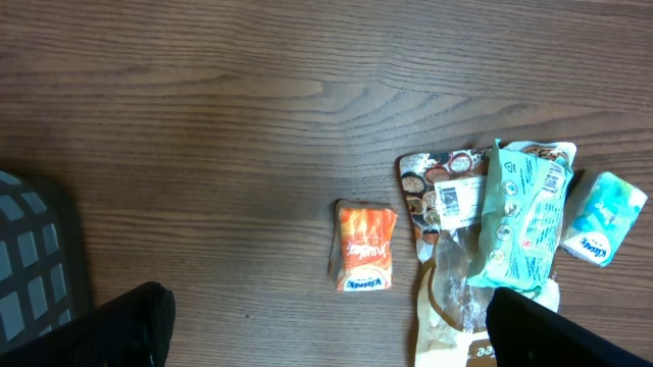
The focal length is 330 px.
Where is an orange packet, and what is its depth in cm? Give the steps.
Pixel: (365, 219)
Edge pixels: (359, 290), (366, 203)
Span in pixels = sqrt((366 - 359)^2 + (290 - 203)^2) = 87 px
Actual span ≈ 7.5 cm
Depth = focal length * actual span / span in pixels = 330 * 7.5 / 87 = 28.4 cm
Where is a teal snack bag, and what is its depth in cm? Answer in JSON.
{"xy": [529, 172], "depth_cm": 26.2}
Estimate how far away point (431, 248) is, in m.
0.289
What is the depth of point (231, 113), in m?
0.284
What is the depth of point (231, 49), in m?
0.276
